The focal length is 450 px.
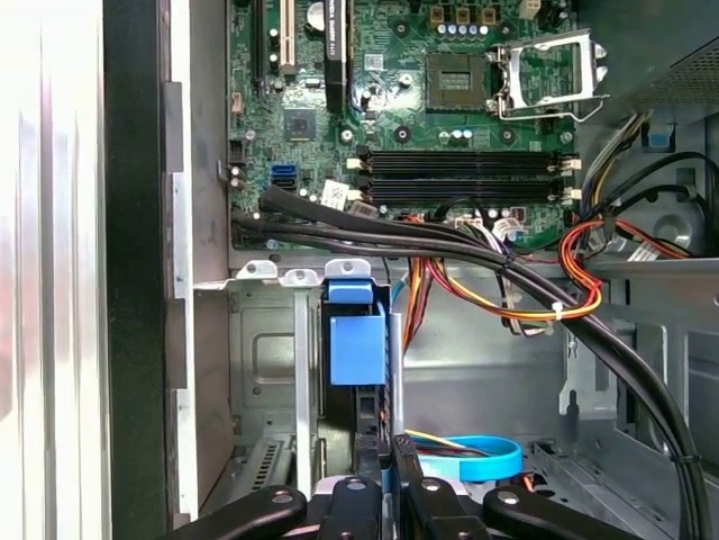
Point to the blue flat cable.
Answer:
(482, 456)

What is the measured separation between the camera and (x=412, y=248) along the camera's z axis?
0.245 m

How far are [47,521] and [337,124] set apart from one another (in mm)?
353

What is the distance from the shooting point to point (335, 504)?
104 millimetres

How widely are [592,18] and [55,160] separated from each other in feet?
1.284

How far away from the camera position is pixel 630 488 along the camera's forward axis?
265 mm

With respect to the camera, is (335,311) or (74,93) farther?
(74,93)

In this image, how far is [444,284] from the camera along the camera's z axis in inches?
9.82

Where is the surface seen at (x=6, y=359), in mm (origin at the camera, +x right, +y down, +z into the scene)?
(-254, 60, 315)

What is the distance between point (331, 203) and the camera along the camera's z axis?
24.0 cm

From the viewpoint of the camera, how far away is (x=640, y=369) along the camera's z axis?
0.702ft

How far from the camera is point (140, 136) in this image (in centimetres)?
14.9

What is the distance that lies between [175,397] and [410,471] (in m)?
0.086

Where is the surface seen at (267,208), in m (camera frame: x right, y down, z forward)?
(-0.058, -0.042, 0.280)

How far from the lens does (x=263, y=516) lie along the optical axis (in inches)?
3.90

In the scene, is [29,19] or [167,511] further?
[29,19]

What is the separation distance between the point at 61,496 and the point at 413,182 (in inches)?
13.37
